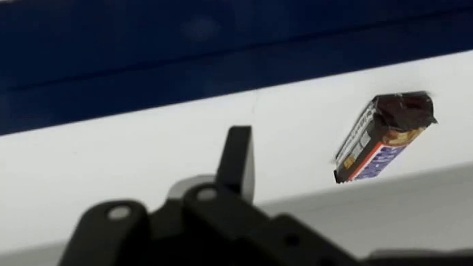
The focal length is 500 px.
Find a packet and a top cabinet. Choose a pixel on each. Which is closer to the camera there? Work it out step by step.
Packet: pixel (382, 141), depth ≈ 26.0 cm
Top cabinet: pixel (58, 71), depth ≈ 23.1 cm
Depths: 23.1 < 26.0
Closer to the camera: top cabinet
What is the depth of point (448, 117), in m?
0.32
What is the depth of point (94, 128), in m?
0.23
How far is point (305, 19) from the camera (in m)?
0.24
